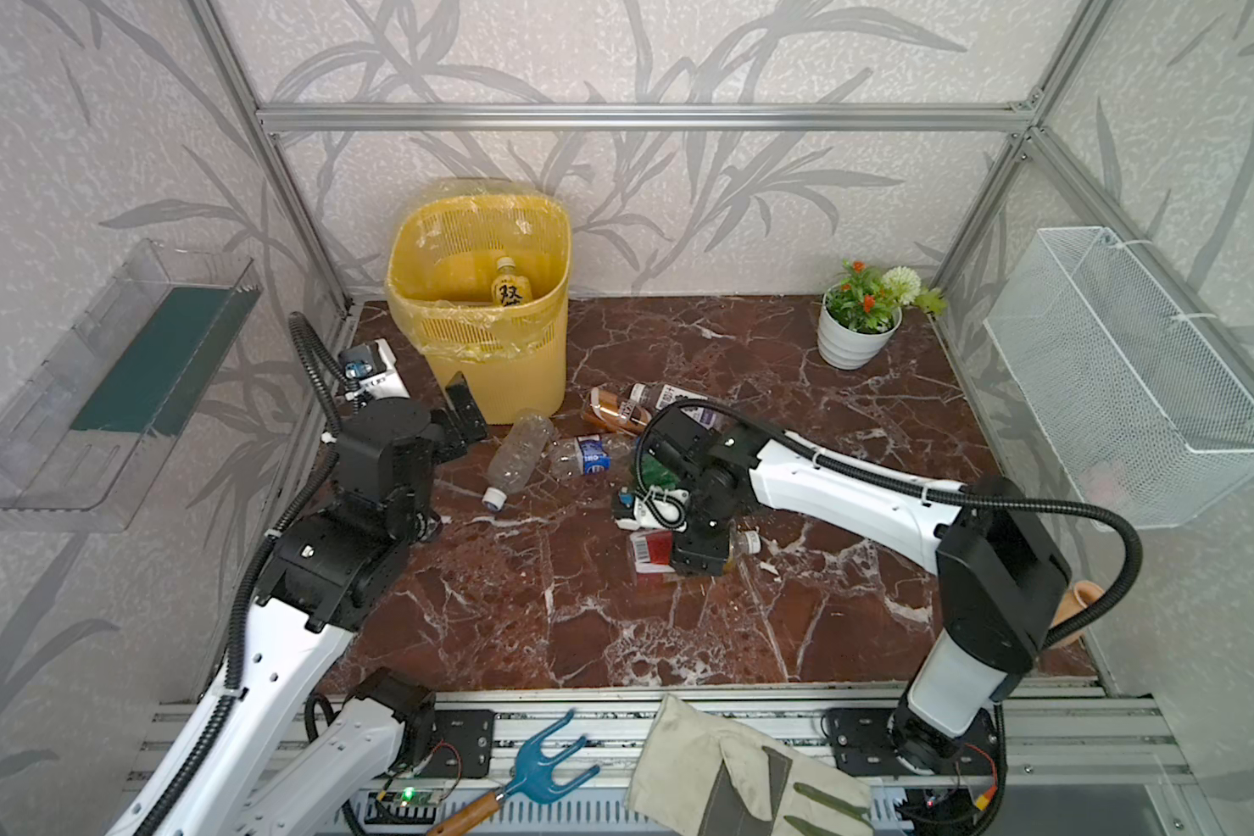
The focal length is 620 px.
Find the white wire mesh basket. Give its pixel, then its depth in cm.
(1156, 426), 63.2 cm
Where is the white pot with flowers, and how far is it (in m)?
(859, 314), 1.052 m
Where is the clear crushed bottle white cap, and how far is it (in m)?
(520, 456), 0.951 m
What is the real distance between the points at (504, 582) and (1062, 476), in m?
0.738
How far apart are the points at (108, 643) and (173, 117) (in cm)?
64.7
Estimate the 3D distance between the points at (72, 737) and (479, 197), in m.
0.803
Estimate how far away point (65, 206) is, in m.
0.652
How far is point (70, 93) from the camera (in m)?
0.657
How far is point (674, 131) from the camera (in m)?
1.010
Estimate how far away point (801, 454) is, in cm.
58.5
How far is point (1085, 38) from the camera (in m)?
0.857
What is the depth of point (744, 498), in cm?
62.4
